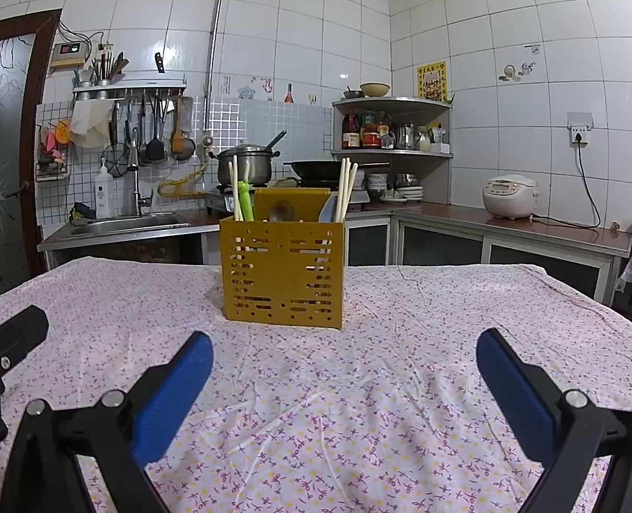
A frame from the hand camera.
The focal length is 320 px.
Of the spot at pixel <325, 426> and the spot at pixel <100, 275>, which is a longer way from the camera?
Answer:
spot at pixel <100, 275>
Camera-to-spot at pixel <264, 13> range (cm)? Number only.
Answer:
148.3
Can you tell how far the spot at pixel <477, 422> is from the camera (cm)? Number only.
Answer:
20.9
Report the depth value at the spot at pixel <430, 88>. Measure in cm. Number only.
Answer:
181.5
Let me know the depth of the spot at pixel <595, 219>. Measure in cm. Number only.
Answer:
110.0
Distance of the spot at pixel <270, 484> from the lens (cm)? Number only.
Answer:
16.9
